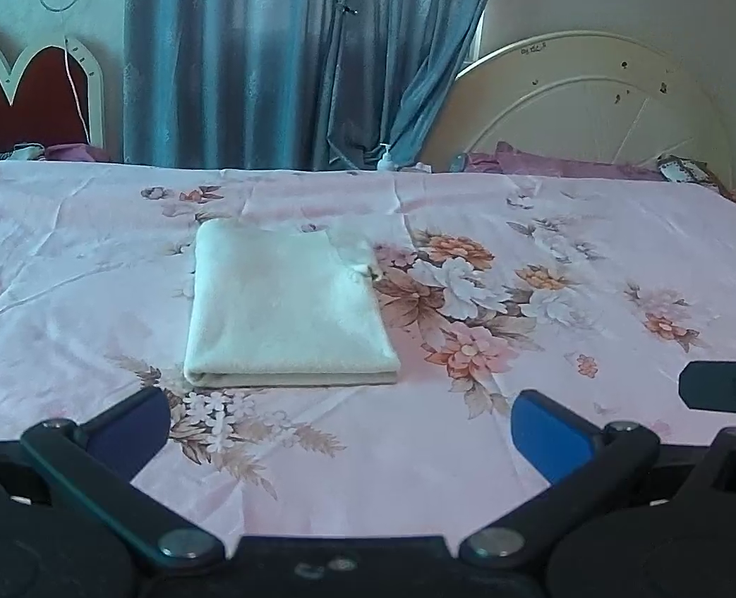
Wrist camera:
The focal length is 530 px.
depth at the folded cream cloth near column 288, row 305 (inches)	20
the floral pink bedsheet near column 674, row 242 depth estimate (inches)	33
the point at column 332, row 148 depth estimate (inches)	76
